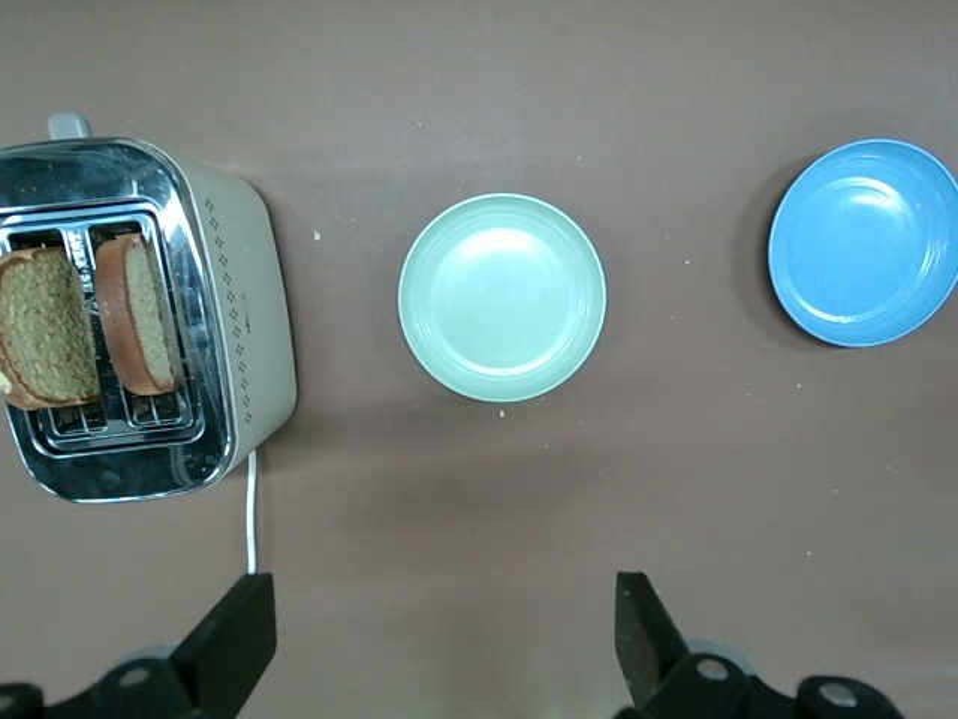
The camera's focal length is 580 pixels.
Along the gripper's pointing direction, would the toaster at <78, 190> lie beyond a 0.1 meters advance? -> yes
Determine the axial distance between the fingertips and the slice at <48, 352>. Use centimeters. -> It's 22.0 centimeters.
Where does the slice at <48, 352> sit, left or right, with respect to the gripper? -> Hmm, left.
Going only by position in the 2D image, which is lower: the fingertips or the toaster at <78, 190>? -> In the 2D image, the fingertips appear lower than the toaster at <78, 190>.
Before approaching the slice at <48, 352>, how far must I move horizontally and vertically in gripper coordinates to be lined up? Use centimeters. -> To line the gripper up with the slice at <48, 352> in its own frame, it should move 27.7 centimeters to the left and 5.2 centimeters up.
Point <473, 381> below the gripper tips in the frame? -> No.
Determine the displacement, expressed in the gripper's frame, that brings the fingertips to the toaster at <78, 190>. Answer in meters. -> Move 0.252 meters to the left, 0.156 meters up and 0.221 meters forward.
